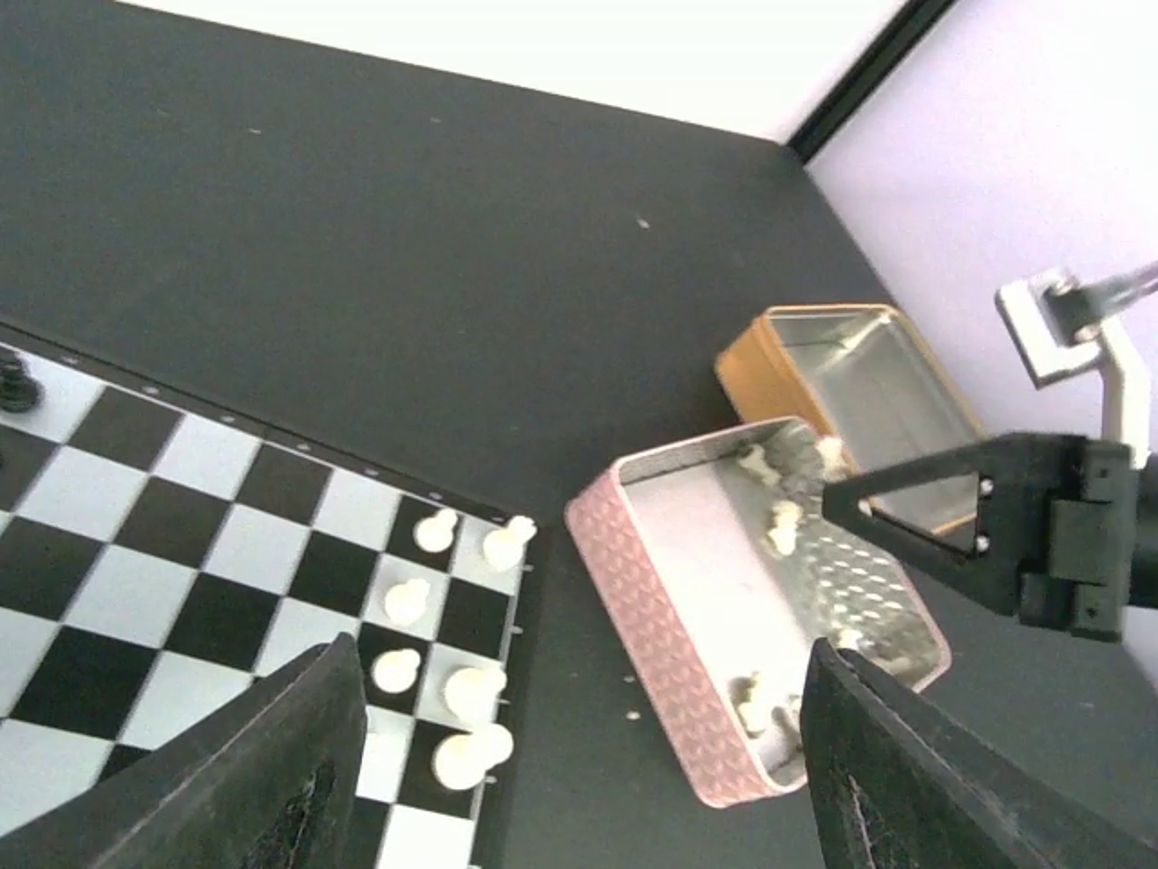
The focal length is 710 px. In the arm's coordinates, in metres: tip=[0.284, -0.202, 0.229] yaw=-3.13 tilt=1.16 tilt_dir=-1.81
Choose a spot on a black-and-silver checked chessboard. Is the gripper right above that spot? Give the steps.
Black-and-silver checked chessboard: at (187, 544)
Where the gripper would land: (279, 856)
Error right in the picture: about -0.063 m
Error up in the picture: about 0.099 m
Picture right, in the arm's axes = (cos(yaw), sin(yaw)) = (cos(-3.13), sin(-3.13)) = (-1.000, -0.012)
Picture up, in the arm's axes = (-sin(yaw), cos(yaw)) = (0.012, -1.000)
Move = error right * picture right + error up * picture up = -0.063 * (-1.000, -0.012) + 0.099 * (0.012, -1.000) = (0.064, -0.098) m
Goal = tip + move = (0.284, -0.202) + (0.064, -0.098) = (0.348, -0.300) m
Distance to move = sqrt(0.064^2 + (-0.098)^2) = 0.117 m
Lined up (within 0.02 m)? 0.117 >= 0.02, so no
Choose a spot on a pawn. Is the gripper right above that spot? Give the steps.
Pawn: at (436, 529)
Where the gripper would land: (279, 856)
Error right in the picture: about 0.030 m
Error up in the picture: about 0.126 m
Picture right, in the arm's axes = (cos(yaw), sin(yaw)) = (cos(-3.13), sin(-3.13)) = (-1.000, -0.012)
Picture up, in the arm's axes = (-sin(yaw), cos(yaw)) = (0.012, -1.000)
Move = error right * picture right + error up * picture up = 0.030 * (-1.000, -0.012) + 0.126 * (0.012, -1.000) = (-0.028, -0.126) m
Goal = tip + move = (0.284, -0.202) + (-0.028, -0.126) = (0.256, -0.328) m
Distance to move = sqrt((-0.028)^2 + (-0.126)^2) = 0.129 m
Lined up (within 0.02 m)? 0.129 >= 0.02, so no
